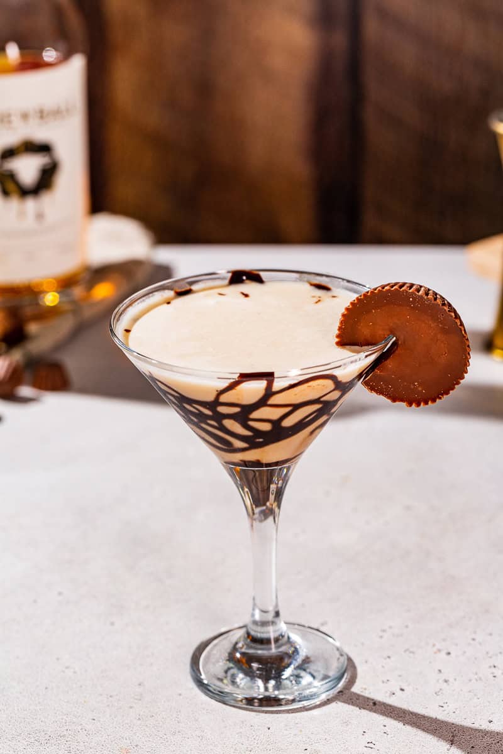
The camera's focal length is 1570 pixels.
will need to grip the peanut butter cup garnish @ (414, 344), how wide is it
Answer in mm. The real width of the peanut butter cup garnish @ (414, 344) is roughly 50 millimetres.
Estimate the actual length of the martini glass rim @ (236, 376). Answer in mm. At full length, the martini glass rim @ (236, 376) measures close to 104 millimetres.
The martini glass stem @ (264, 548) — how long is it, in mm? The length of the martini glass stem @ (264, 548) is about 73 millimetres.
From the image, estimate how long the martini glass @ (261, 478) really is. Answer in mm. End to end, the martini glass @ (261, 478) spans about 171 millimetres.
What's the overall length of the martini glass base @ (270, 673), in mm? The real-world length of the martini glass base @ (270, 673) comes to approximately 62 millimetres.
